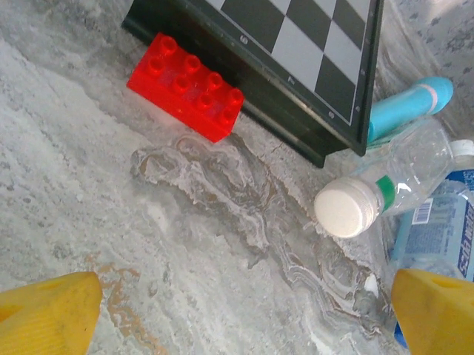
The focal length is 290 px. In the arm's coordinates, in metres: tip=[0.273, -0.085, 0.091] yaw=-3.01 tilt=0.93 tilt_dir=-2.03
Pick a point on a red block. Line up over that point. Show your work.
Red block: at (185, 85)
Spot straight below the gripper: (158, 277)
Gap right in the picture ≈ -0.002 m
Gap up in the picture ≈ 0.102 m
Picture right, in the arm's axes = (cos(yaw), sin(yaw)) = (cos(-3.01), sin(-3.01)) = (-0.991, -0.131)
Picture up, in the arm's axes = (-sin(yaw), cos(yaw)) = (0.131, -0.991)
Move = gap right · picture right + gap up · picture up = -0.002 · (-0.991, -0.131) + 0.102 · (0.131, -0.991) = (0.015, -0.101) m
Target = tip + move = (0.273, -0.085) + (0.015, -0.101) = (0.288, -0.186) m
Length of the move = √(0.015² + (-0.101)²) = 0.102 m
Lined up before the move (within 0.02 m)? 0.102 ≥ 0.02, so no
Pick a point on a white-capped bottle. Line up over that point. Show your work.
White-capped bottle: at (400, 177)
Spot straight below the gripper: (158, 277)
Gap right in the picture ≈ 0.159 m
Gap up in the picture ≈ 0.068 m
Picture right, in the arm's axes = (cos(yaw), sin(yaw)) = (cos(-3.01), sin(-3.01)) = (-0.991, -0.131)
Picture up, in the arm's axes = (-sin(yaw), cos(yaw)) = (0.131, -0.991)
Move = gap right · picture right + gap up · picture up = 0.159 · (-0.991, -0.131) + 0.068 · (0.131, -0.991) = (-0.149, -0.088) m
Target = tip + move = (0.273, -0.085) + (-0.149, -0.088) = (0.124, -0.173) m
Length of the move = √((-0.149)² + (-0.088)²) = 0.173 m
Lined up before the move (within 0.02 m)? 0.173 ≥ 0.02, so no
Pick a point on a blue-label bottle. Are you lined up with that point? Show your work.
Blue-label bottle: at (437, 229)
Spot straight below the gripper: (158, 277)
Gap right in the picture ≈ 0.236 m
Gap up in the picture ≈ 0.034 m
Picture right, in the arm's axes = (cos(yaw), sin(yaw)) = (cos(-3.01), sin(-3.01)) = (-0.991, -0.131)
Picture up, in the arm's axes = (-sin(yaw), cos(yaw)) = (0.131, -0.991)
Move = gap right · picture right + gap up · picture up = 0.236 · (-0.991, -0.131) + 0.034 · (0.131, -0.991) = (-0.229, -0.065) m
Target = tip + move = (0.273, -0.085) + (-0.229, -0.065) = (0.044, -0.150) m
Length of the move = √((-0.229)² + (-0.065)²) = 0.238 m
Lined up (within 0.02 m)? 0.238 ≥ 0.02, so no
